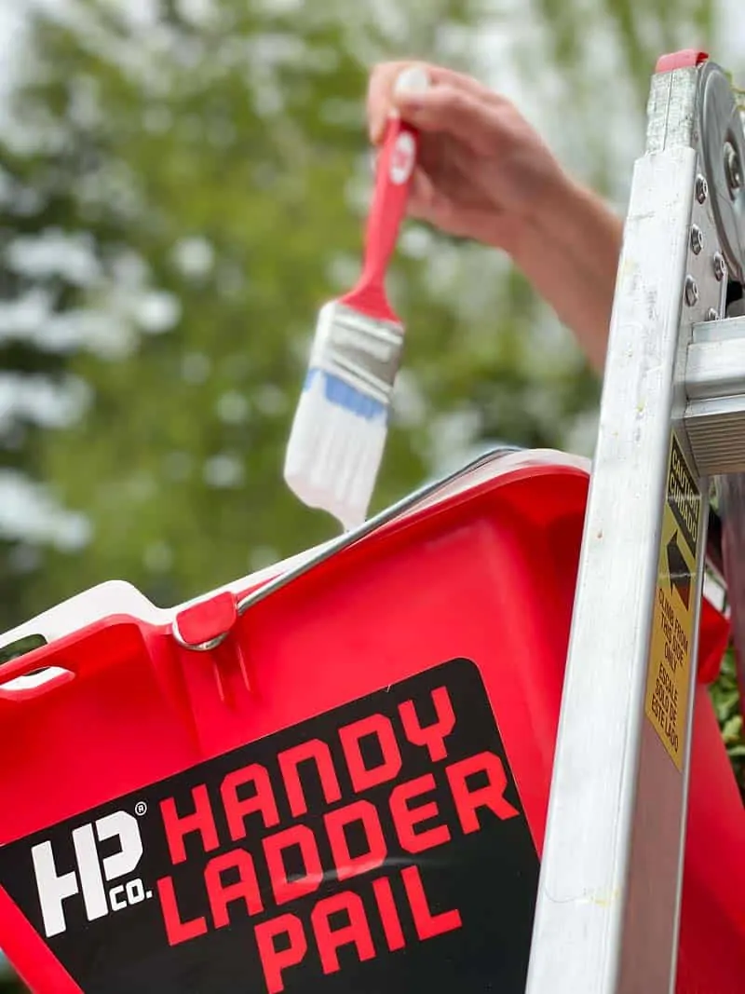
Operator: Width across the paintbrush, please. Measure in centimeters.
Robot: About 5 centimeters, judging by the image.
Operator: Estimate how far the paintbrush at (356, 353) lies from the red plastic latch clip at (207, 619) in the physical scene. Measure in centimeters.
Robot: Close to 28 centimeters.
Operator: Looking at this photo, what's the depth of the yellow caution sticker, in centimeters?
Robot: It's 73 centimeters away.
Operator: Need the yellow caution sticker's length. Measure in centimeters.
Robot: Approximately 13 centimeters.
